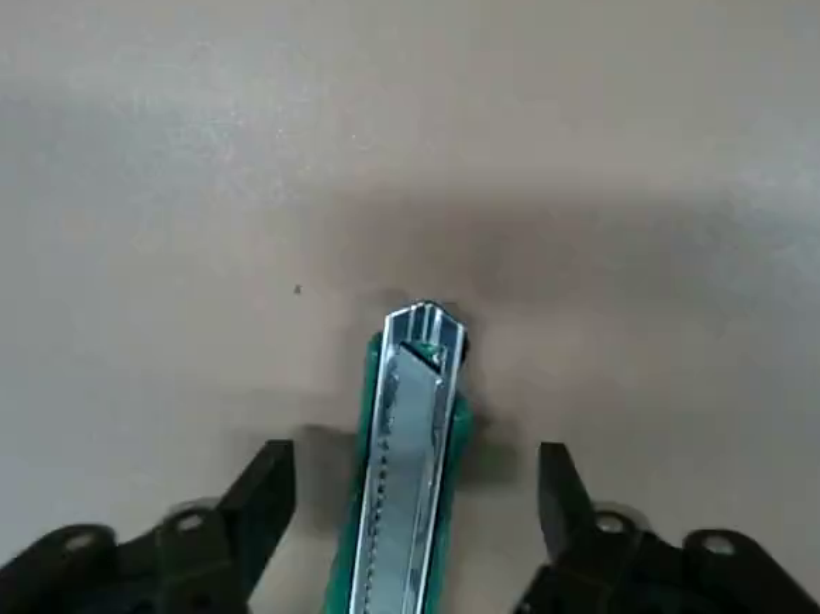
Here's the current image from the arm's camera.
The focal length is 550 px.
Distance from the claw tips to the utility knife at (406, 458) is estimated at 11 mm.
